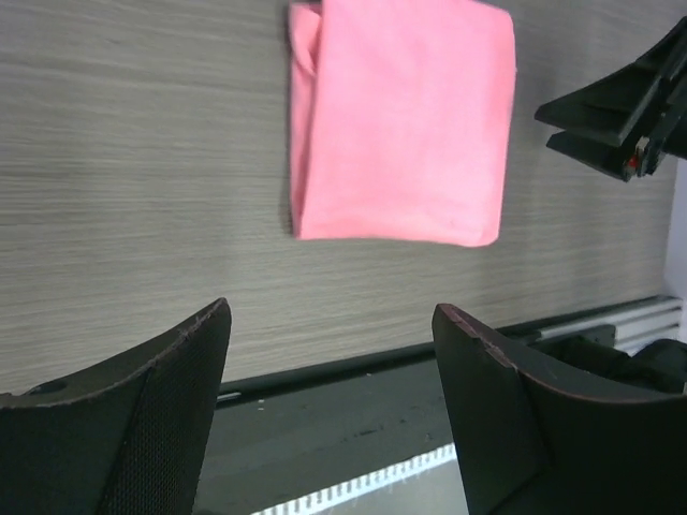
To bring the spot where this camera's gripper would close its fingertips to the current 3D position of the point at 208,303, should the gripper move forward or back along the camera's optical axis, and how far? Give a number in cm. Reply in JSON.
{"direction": "forward", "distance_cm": 17.0}

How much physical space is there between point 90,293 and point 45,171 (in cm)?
8.2

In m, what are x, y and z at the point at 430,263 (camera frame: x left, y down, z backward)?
(-0.086, 0.004, -0.420)

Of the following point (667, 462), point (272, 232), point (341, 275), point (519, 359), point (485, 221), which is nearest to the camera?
point (667, 462)

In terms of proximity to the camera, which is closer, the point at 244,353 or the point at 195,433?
the point at 195,433

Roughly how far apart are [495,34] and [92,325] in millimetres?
430

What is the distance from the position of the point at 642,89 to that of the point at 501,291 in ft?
0.764

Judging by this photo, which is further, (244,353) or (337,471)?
(337,471)

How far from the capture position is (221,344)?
138 mm

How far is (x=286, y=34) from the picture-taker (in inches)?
12.62

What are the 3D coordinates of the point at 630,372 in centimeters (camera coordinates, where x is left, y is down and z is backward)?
(-31.0, 12.2, -45.1)

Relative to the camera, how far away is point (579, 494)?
0.067 meters

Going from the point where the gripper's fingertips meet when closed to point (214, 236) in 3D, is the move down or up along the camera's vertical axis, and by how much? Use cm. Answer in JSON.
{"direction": "up", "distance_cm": 3.6}

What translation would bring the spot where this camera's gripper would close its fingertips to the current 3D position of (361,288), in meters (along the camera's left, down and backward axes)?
(-0.019, 0.007, -0.235)

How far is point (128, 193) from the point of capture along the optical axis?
0.929 feet

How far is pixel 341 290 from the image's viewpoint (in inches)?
14.73

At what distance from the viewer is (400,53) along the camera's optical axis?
35.2 cm

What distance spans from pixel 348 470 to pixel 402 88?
0.353 metres

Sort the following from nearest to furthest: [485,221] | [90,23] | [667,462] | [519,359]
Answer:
1. [667,462]
2. [519,359]
3. [90,23]
4. [485,221]

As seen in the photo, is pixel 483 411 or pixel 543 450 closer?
pixel 543 450

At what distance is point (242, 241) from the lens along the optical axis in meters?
0.325

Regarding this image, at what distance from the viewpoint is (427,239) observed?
39.0 cm

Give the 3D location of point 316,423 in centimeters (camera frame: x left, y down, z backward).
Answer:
(2.6, 14.7, -37.8)

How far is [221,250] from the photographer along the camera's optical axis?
31.9 cm

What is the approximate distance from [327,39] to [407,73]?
0.254ft

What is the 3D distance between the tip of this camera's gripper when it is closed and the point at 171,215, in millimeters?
198

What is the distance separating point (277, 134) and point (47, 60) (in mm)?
150
